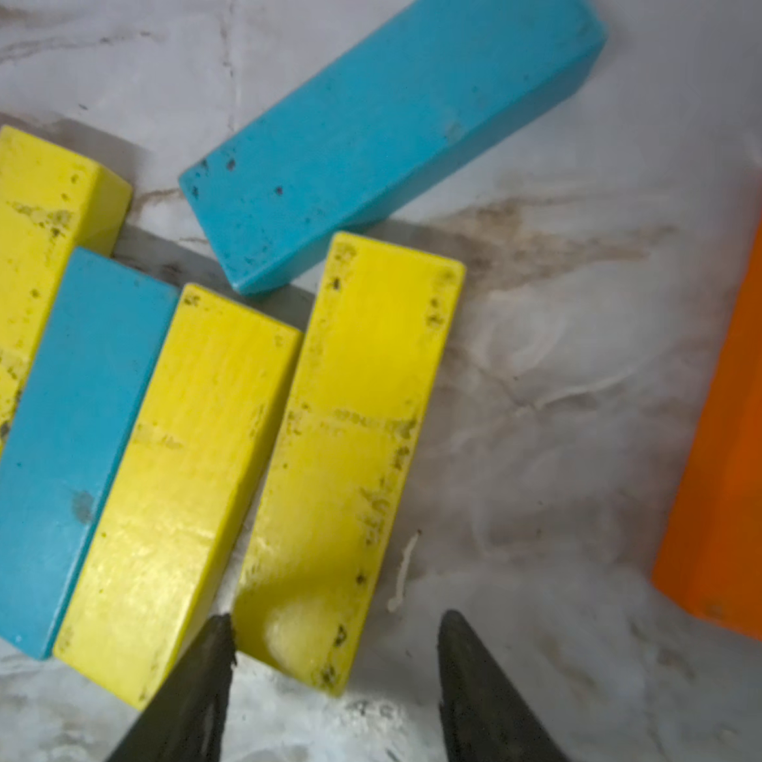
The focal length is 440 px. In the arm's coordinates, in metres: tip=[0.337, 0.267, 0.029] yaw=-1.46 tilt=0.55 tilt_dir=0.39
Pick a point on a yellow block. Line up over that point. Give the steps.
Yellow block: at (350, 440)
Where the gripper would land: (340, 638)
Error right in the image: about 0.002 m
Error up in the image: about 0.040 m
Image right, in the arm's axes = (cos(yaw), sin(yaw)) = (cos(-1.46), sin(-1.46)) = (0.111, -0.994)
Image up, in the arm's axes = (-sin(yaw), cos(yaw)) = (0.994, 0.111)
Move = error right * image right + error up * image up = 0.002 * (0.111, -0.994) + 0.040 * (0.994, 0.111) = (0.040, 0.002) m
Goal = tip + move = (0.337, 0.267) + (0.040, 0.002) = (0.377, 0.269) m
Length of the move = sqrt(0.040^2 + 0.002^2) = 0.040 m
Lined up already (within 0.02 m)? 0.040 >= 0.02, so no
